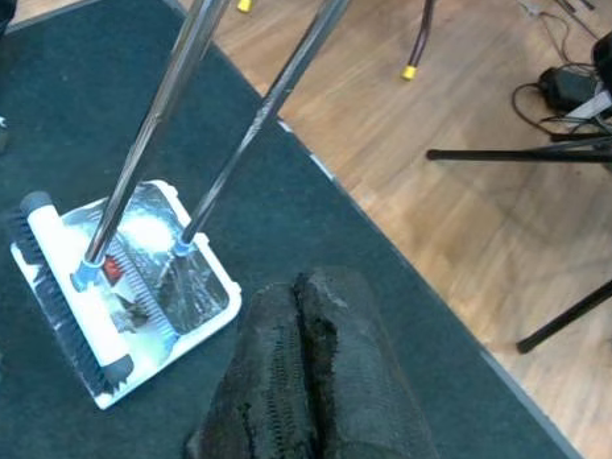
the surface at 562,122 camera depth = 134.0 cm
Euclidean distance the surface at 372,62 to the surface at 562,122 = 51.9 cm
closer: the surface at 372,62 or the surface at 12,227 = the surface at 12,227
